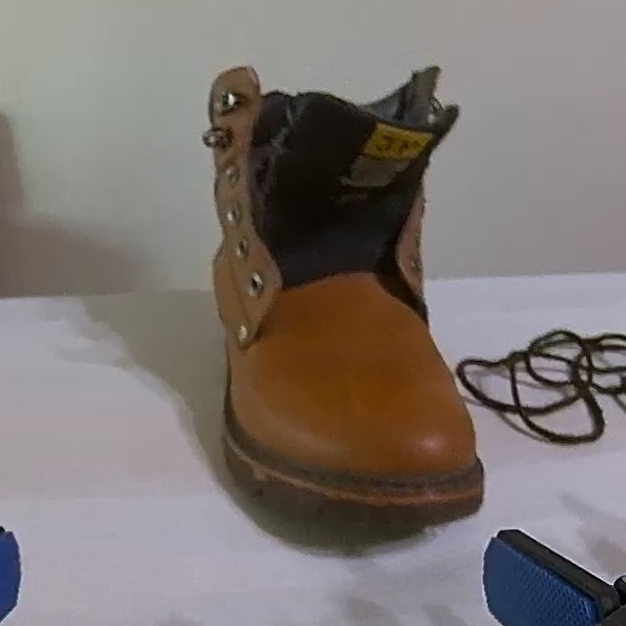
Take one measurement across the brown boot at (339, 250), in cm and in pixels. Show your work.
Physical span ≈ 17.2 cm
Edges: (330, 96), (356, 512)
Apparent span = √((356 - 330)² + (512 - 96)²) = 417 px
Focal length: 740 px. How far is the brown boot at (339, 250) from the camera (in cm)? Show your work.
Depth = focal length × physical span / apparent span = 740 × 17.2 / 417 = 30.5 cm
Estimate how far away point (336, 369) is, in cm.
33.7
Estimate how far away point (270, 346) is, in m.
0.362
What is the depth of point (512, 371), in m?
0.446
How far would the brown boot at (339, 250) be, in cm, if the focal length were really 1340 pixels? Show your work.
Depth = focal length × physical span / apparent span = 1340 × 17.2 / 417 = 55.3 cm
